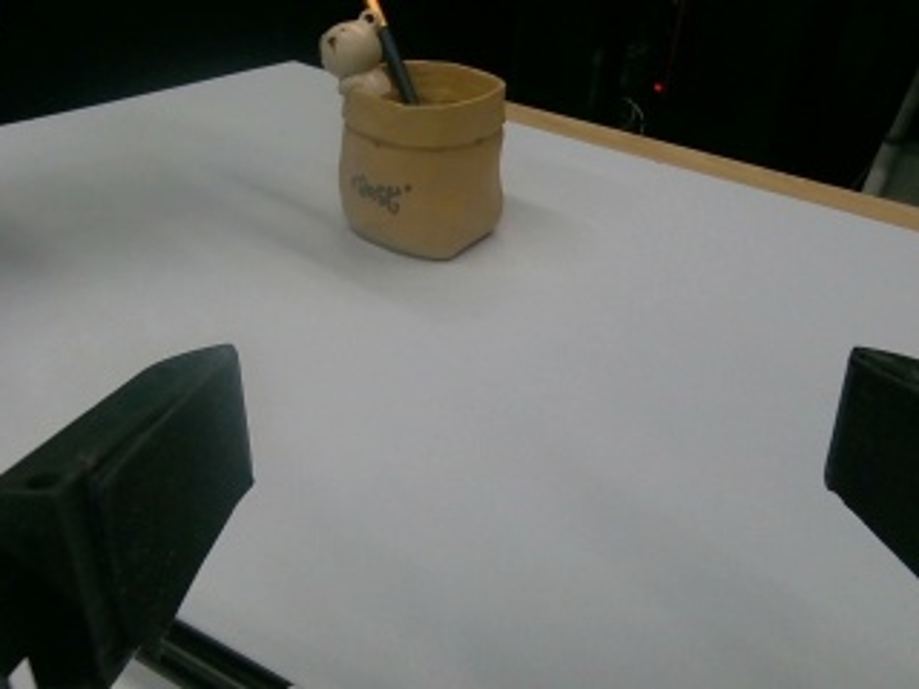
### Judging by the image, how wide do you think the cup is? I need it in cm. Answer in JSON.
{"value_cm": 7.7}

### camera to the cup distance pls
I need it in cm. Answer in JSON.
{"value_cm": 28.6}

